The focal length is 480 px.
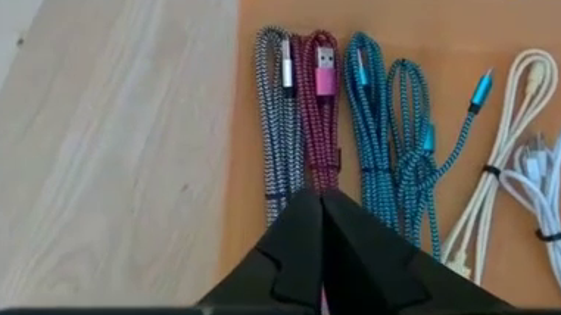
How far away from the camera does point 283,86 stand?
0.947 ft

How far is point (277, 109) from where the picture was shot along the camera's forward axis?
29.0 centimetres

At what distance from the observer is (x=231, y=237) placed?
28.6cm

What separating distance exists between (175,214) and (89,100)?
0.287 feet

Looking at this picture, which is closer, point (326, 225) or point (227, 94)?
point (326, 225)

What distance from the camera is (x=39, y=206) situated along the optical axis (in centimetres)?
27.7

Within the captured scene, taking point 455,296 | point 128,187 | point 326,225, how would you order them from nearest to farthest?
point 455,296 → point 326,225 → point 128,187

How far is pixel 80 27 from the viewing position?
0.29 m

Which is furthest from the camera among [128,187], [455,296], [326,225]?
[128,187]

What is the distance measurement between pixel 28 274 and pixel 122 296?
0.180 feet

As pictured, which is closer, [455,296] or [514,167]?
[455,296]

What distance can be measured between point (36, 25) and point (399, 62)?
23.2 cm

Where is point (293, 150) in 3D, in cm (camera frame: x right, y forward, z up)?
(0.8, 28.8, 0.4)

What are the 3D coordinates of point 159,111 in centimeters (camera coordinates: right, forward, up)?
(-7.4, 29.1, 2.9)

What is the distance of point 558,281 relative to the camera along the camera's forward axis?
11.71 inches

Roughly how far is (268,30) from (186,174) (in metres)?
0.10

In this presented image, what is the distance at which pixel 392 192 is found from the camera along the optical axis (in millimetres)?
292

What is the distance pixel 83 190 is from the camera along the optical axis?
11.06 inches

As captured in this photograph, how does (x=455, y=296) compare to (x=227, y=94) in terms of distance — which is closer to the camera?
(x=455, y=296)

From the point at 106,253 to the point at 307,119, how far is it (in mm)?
141

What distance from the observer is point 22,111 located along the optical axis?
28.2cm

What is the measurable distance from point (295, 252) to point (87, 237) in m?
0.23

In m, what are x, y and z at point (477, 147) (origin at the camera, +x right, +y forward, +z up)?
(0.126, 0.308, 0.006)
